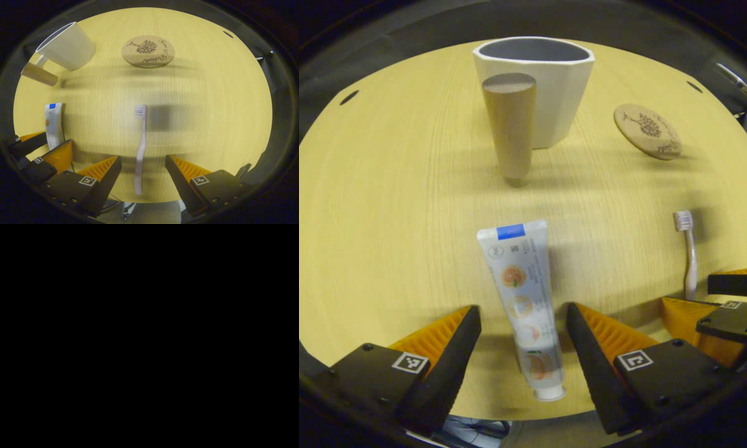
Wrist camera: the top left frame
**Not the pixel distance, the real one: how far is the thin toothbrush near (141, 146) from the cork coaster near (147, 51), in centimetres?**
I'd say 17.8 centimetres.

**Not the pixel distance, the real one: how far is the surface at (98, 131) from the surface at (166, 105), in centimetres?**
I'd say 11.5 centimetres.

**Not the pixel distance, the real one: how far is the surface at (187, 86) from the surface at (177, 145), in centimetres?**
I'd say 10.7 centimetres.

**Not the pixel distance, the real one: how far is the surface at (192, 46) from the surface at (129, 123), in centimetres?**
I'd say 21.2 centimetres.

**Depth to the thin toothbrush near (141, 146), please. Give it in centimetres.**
It's 13.9 centimetres away.

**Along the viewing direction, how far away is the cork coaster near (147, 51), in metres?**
0.145 metres or so.

